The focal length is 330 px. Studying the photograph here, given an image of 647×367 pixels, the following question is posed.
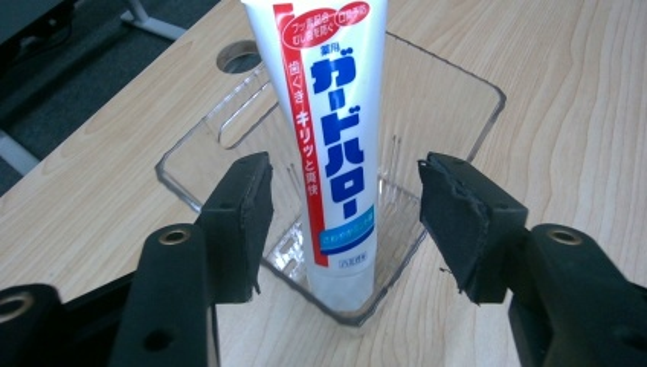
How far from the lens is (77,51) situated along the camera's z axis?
5.009 ft

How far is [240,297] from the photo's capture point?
8.3cm

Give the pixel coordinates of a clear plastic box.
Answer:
[473,130]

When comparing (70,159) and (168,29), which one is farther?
(168,29)

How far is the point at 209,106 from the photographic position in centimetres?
29.7

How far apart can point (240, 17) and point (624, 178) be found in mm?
370

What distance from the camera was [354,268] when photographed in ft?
0.52

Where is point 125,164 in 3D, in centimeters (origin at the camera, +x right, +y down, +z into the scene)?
(-16.5, -1.6, 27.5)

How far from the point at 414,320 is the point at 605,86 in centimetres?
23.8

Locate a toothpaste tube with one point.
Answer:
(333, 138)

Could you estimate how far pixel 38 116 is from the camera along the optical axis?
52.51 inches

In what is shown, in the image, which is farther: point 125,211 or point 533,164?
point 125,211

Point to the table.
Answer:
(238,54)

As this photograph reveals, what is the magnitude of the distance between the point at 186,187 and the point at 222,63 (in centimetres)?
23.6

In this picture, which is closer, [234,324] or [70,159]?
[234,324]

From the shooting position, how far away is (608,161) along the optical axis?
22.5 cm

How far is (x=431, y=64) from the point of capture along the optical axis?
14.2 cm

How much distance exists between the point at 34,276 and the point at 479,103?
0.30 metres

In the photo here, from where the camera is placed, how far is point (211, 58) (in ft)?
1.08

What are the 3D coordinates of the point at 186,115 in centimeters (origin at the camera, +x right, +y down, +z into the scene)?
(-12.2, -6.1, 29.5)
